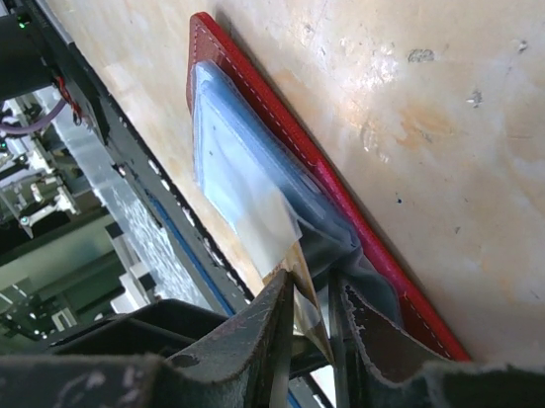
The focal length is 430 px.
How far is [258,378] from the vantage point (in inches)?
3.02

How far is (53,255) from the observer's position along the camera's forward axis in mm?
5421

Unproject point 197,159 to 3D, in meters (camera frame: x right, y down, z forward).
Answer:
(-0.029, -0.018, 0.175)

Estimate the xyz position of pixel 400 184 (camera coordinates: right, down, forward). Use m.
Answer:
(0.030, -0.005, 0.097)

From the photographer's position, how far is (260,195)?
0.141 meters

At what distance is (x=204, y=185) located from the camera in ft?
0.622

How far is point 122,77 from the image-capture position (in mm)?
277

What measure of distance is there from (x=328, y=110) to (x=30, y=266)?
19.609 feet

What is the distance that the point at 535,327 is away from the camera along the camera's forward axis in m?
0.082

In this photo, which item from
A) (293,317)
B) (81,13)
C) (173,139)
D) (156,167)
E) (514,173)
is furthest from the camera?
(156,167)

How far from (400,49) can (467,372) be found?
64mm

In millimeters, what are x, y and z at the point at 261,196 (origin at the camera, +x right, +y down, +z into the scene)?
(-3, -2, 141)

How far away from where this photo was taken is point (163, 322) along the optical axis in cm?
18.0

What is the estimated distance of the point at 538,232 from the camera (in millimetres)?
71

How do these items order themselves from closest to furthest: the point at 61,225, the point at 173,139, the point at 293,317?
the point at 293,317 < the point at 173,139 < the point at 61,225

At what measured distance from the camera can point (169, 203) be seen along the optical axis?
1.131ft

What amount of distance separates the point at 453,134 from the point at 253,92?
0.065 m

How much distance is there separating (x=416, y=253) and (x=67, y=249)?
19.542 ft

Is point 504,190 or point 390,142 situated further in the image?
point 390,142

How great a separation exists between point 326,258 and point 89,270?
6042 mm

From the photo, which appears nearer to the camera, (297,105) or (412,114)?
(412,114)

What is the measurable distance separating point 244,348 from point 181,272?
0.377m
